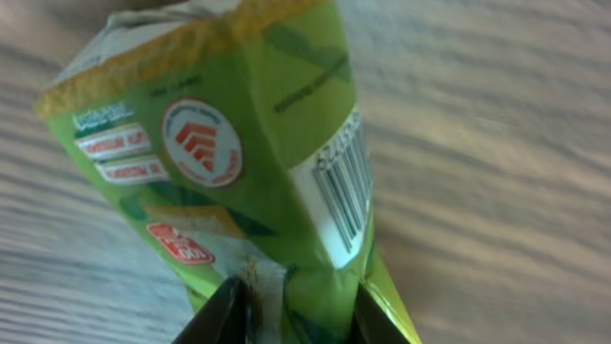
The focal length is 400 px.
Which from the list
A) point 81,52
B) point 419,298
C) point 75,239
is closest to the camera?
point 81,52

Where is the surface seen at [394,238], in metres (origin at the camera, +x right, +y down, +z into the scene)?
(0.029, 0.021, 0.131)

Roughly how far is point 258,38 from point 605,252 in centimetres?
14.5

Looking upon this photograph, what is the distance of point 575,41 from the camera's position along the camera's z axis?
0.379ft

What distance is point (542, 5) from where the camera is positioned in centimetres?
11.1

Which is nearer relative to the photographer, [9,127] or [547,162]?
[9,127]

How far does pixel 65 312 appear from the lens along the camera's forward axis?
128 millimetres

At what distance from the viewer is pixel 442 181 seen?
12.6 cm

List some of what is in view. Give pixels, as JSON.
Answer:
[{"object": "green snack packet", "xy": [234, 157]}]

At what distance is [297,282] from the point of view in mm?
75

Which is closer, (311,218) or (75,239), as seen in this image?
(311,218)

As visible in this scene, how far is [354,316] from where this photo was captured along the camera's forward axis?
7.6 cm

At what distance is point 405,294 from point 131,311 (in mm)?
92

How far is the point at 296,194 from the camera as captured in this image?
69 mm

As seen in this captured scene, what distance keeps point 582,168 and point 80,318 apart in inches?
6.66

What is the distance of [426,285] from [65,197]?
118 millimetres

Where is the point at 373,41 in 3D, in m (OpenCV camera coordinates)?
(0.019, -0.036, 0.110)

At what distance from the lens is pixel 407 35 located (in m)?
0.11
